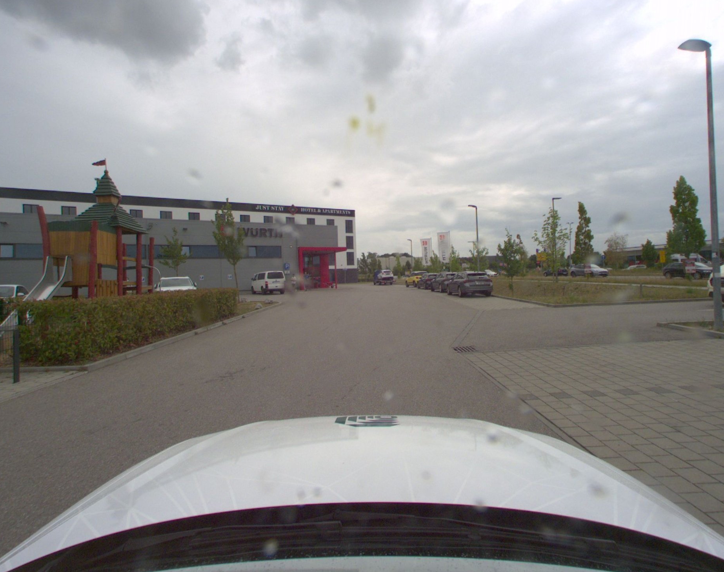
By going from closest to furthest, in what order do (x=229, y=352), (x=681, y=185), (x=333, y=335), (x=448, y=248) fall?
(x=229, y=352), (x=333, y=335), (x=681, y=185), (x=448, y=248)

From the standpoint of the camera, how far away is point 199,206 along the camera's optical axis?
61.6 m

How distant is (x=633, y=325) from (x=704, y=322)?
4.57 feet

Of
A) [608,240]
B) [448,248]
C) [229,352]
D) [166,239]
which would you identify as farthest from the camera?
[608,240]

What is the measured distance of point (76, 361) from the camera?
263 inches

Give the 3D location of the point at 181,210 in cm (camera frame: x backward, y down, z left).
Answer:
(-6030, -1199, 2889)

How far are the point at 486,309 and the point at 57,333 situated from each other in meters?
12.9

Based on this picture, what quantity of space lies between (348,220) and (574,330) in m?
68.7

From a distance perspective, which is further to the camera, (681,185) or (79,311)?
(681,185)

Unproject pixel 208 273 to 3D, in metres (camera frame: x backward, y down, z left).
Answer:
(-34.60, -1.15, 14.01)

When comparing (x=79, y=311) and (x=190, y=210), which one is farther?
(x=190, y=210)

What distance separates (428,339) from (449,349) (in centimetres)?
115

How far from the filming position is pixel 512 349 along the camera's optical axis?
7229mm

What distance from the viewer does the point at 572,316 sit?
11.1m

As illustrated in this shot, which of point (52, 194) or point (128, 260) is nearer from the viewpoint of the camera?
point (128, 260)

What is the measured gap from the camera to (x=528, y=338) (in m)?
8.03

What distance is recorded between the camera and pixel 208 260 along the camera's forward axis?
113ft

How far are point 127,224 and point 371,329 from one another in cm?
896

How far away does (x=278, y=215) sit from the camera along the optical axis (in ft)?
224

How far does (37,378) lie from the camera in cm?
594

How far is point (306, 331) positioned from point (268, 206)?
6074cm

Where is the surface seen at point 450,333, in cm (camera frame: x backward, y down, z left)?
(-943, 114, -217)

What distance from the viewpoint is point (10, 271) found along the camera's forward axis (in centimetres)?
2770
